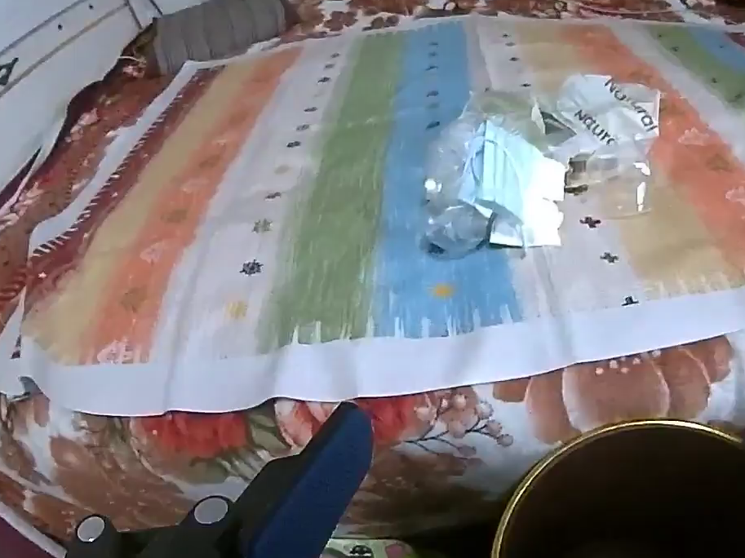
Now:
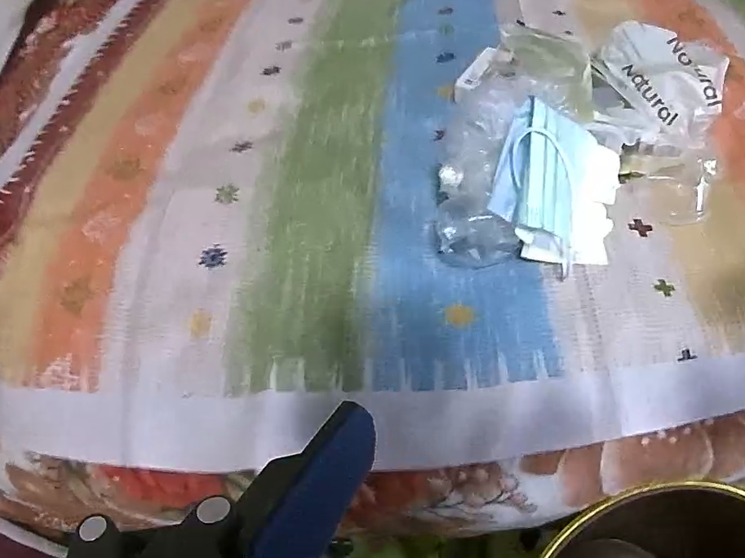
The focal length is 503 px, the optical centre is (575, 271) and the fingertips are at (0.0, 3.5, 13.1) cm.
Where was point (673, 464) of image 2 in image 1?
[630, 395]
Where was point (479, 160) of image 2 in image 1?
[452, 174]
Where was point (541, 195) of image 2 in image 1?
[493, 180]
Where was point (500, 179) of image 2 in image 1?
[465, 179]
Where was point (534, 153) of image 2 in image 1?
[486, 154]
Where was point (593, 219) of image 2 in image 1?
[544, 210]
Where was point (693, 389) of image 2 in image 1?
[637, 326]
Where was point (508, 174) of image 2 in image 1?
[471, 174]
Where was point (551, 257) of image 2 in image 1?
[514, 241]
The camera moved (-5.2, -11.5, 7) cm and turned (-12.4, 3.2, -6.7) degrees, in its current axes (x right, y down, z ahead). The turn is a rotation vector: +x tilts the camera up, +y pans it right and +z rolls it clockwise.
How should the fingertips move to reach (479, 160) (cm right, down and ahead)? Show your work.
Match in image 1: (452, 174)
Lens distortion: small
Without the rotation = (452, 174) rotated by (12.4, -3.2, 6.7) degrees = (432, 35)
Parallax in y = 35 - 160 = -125 px
Pixels from centre = 35 - 271 = -236 px
Depth = (focal length * move down - pixels from centre * move ahead) / parallax = (503 * (-11.5) - (-236) * 7) / (-125) = (-5784.5 - (-1652)) / (-125) = -4132.5 / (-125) = 33.1 cm
Right of the camera ≈ -6.5 cm
Down from the camera ≈ -7.5 cm
Offset = (right, down, depth) - fingertips = (-6.5, -7.5, 33.1) - (0.0, 3.5, 13.1) = (-6.5, -11.0, 20.0) cm
Between the fingers? no
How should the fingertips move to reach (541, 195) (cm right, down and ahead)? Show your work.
Match in image 1: (493, 180)
Lens distortion: small
Without the rotation = (493, 180) rotated by (12.4, -3.2, 6.7) degrees = (476, 48)
Parallax in y = 48 - 195 = -147 px
Pixels from centre = 48 - 271 = -223 px
Depth = (focal length * move down - pixels from centre * move ahead) / parallax = (503 * (-11.5) - (-223) * 7) / (-147) = (-5784.5 - (-1561)) / (-147) = -4223.5 / (-147) = 28.7 cm
Right of the camera = (x - centre x) * depth / focal length = (541 - 575) * 28.7 / 503 = -1.9 cm
Down from the camera = (y - centre y) * depth / focal length = (195 - 271) * 28.7 / 503 = -4.3 cm
Offset = (right, down, depth) - fingertips = (-1.9, -4.3, 28.7) - (0.0, 3.5, 13.1) = (-1.9, -7.8, 15.6) cm
Between the fingers? no
